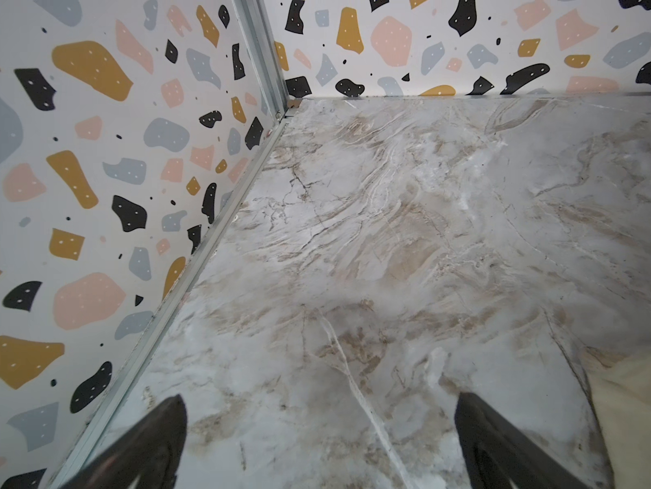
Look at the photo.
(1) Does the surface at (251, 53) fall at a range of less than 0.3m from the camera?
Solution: no
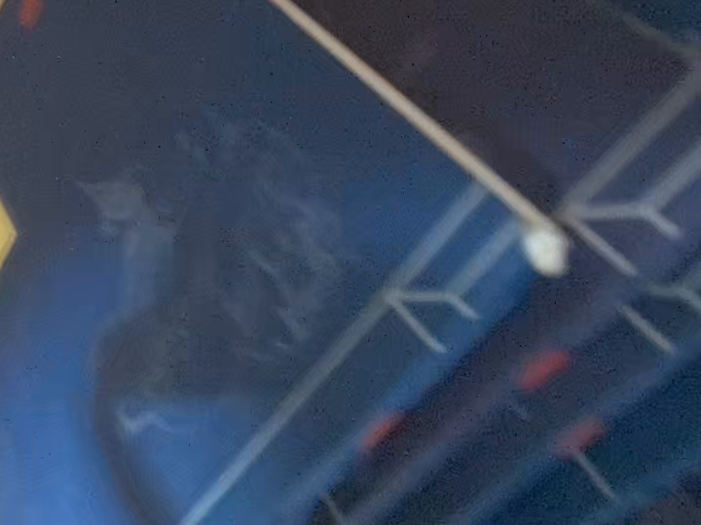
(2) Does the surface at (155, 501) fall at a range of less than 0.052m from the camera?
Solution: no
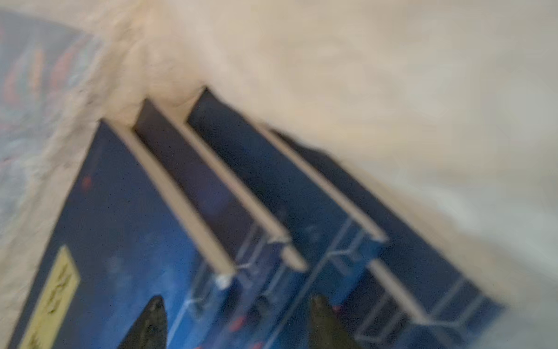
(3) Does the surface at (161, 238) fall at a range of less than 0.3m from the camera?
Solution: yes
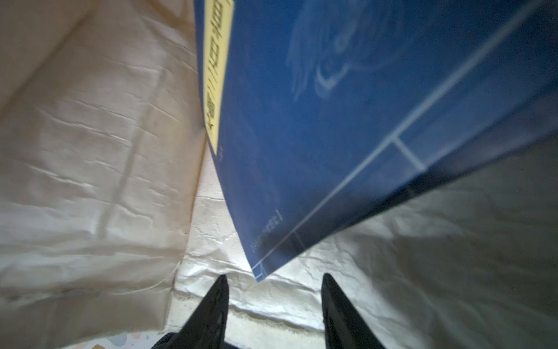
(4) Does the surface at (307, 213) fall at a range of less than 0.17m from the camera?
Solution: yes
